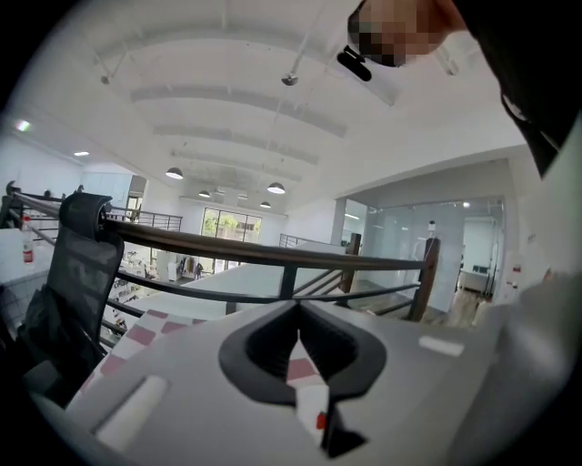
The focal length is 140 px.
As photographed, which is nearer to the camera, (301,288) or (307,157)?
(301,288)

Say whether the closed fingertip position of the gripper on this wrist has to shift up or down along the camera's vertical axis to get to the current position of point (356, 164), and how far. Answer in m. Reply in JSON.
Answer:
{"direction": "up", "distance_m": 1.442}

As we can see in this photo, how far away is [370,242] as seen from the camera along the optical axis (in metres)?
4.107

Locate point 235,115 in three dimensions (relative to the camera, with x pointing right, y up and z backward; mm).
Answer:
(-1352, 2777, -2501)

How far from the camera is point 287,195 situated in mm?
5499

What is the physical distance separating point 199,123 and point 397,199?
5.621 meters

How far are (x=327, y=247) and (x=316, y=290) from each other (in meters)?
0.794

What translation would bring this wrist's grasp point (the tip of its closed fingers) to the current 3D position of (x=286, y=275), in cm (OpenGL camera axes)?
(-3.6, -12.7, -45.8)

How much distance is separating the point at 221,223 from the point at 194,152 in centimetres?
282.2

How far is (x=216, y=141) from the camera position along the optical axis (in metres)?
3.276

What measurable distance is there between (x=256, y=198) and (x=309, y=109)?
3.756 meters

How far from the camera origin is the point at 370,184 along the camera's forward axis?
216.8 cm

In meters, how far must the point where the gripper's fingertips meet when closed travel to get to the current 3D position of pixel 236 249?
0.431

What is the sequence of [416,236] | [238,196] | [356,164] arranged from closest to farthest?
[356,164] → [416,236] → [238,196]

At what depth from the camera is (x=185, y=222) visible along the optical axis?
482.7 cm

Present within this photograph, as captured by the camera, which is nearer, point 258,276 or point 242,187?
point 258,276

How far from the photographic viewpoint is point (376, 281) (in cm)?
365.2

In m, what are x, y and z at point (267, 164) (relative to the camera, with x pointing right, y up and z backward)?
(-0.868, 2.329, -4.321)

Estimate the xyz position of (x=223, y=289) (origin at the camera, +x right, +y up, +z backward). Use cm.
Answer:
(-95.3, -77.3, -166.9)

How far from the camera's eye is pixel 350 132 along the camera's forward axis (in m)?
2.628

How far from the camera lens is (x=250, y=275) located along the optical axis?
6.044 feet

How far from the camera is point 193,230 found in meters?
4.924

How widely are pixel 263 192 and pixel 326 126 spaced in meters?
3.512

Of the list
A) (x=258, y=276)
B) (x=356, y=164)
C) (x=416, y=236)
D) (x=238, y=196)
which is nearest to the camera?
(x=258, y=276)

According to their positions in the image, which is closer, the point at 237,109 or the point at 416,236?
the point at 237,109

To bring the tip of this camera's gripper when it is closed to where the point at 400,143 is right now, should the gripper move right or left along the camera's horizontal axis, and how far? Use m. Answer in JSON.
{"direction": "right", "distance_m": 1.541}

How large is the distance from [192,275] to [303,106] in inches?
267.76
